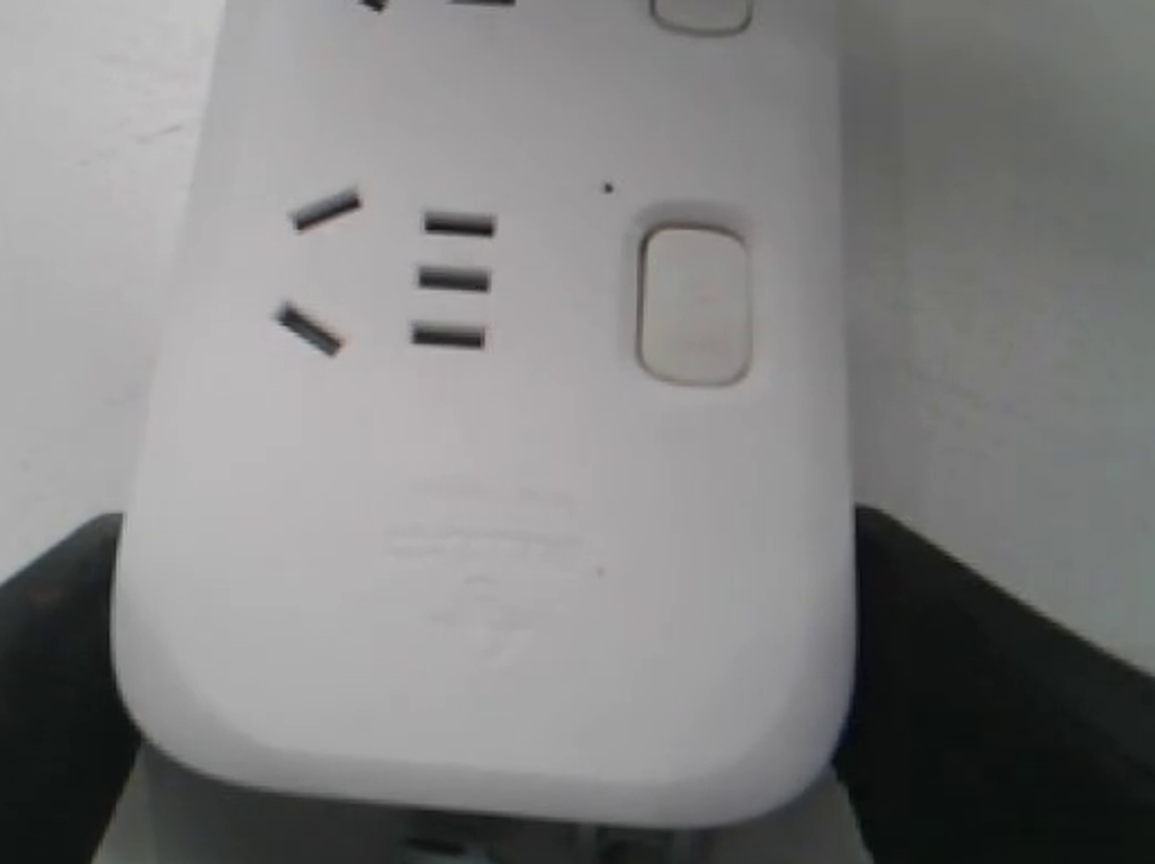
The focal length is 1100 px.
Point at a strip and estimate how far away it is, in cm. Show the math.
Pixel: (481, 523)
Endpoints: (164, 341), (843, 341)
Size in the image = 843 − 164 = 679 px
True size ≈ 6.6 cm
Depth = focal length × true size / size in the image = 1100 × 6.6 / 679 = 10.7 cm
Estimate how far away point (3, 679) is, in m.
0.088
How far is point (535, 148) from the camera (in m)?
0.112
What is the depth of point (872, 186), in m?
0.154
